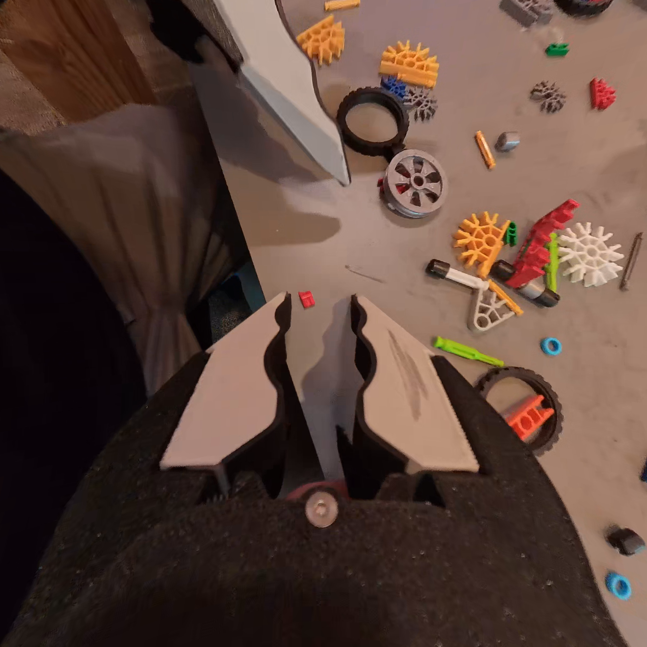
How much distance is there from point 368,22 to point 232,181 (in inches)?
6.03

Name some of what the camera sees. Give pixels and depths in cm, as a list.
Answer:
- green rod (467, 351): 14.8 cm

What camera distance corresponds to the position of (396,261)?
16.3 cm

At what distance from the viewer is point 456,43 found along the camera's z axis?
0.200 meters

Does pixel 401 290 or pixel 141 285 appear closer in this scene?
pixel 401 290

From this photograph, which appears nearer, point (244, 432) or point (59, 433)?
point (244, 432)

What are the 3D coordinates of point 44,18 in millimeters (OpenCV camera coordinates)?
(-450, -492, 467)

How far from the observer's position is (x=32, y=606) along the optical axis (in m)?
0.043

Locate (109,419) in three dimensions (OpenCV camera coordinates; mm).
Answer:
(-141, 63, 186)

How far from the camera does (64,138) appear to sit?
0.855 feet

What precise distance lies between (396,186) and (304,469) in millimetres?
165

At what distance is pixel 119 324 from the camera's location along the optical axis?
0.229m

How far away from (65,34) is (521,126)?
741 millimetres

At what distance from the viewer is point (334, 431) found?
0.141m

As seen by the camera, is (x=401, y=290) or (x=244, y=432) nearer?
(x=244, y=432)

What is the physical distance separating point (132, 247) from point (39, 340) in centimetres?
11.7

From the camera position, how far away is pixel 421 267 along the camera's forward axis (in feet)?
0.535

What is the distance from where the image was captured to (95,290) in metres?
0.222
